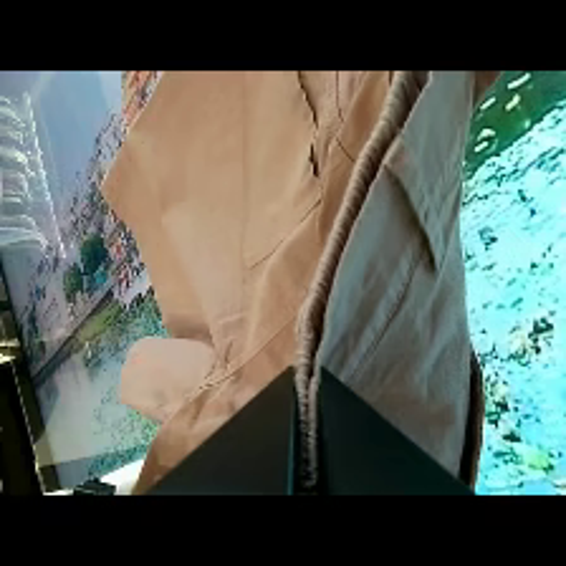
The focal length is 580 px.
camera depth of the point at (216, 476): 4 inches
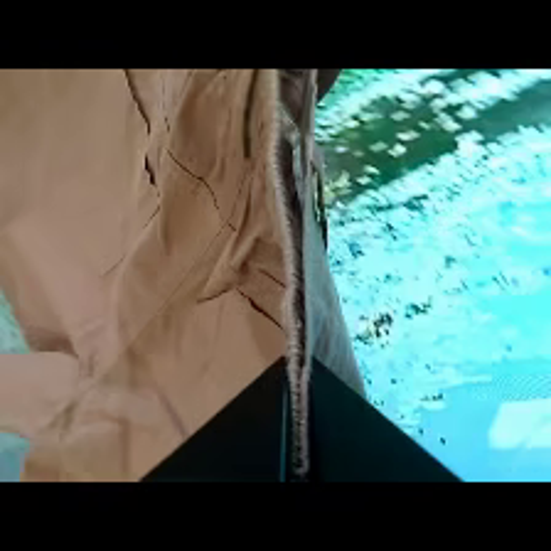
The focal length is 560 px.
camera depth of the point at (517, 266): 9 inches
